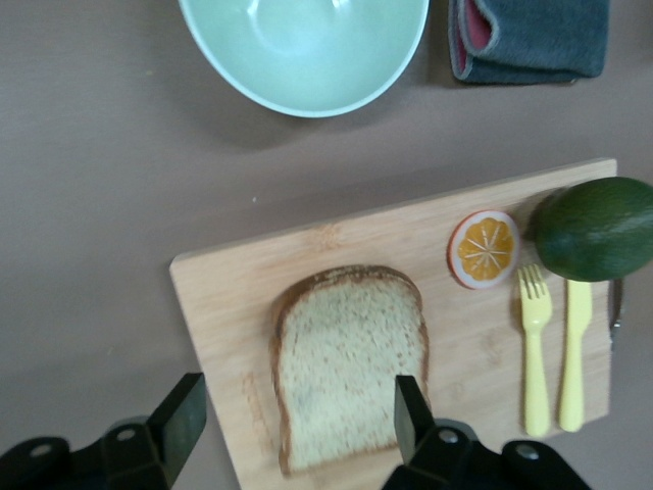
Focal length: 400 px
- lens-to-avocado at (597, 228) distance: 240 millimetres
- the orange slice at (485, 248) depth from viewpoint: 282 millimetres
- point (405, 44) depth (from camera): 203 millimetres
